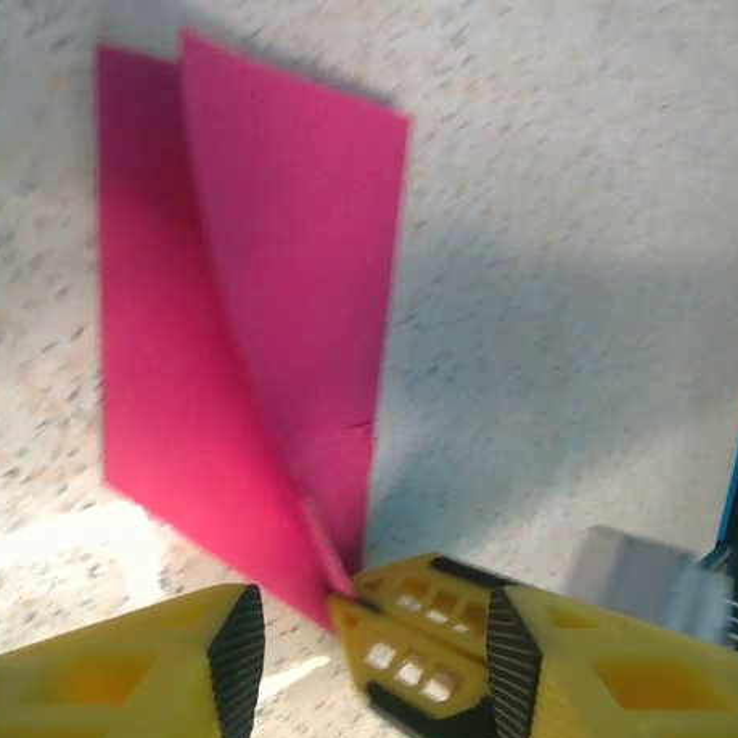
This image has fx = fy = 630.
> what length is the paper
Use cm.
Approx. 13 centimeters
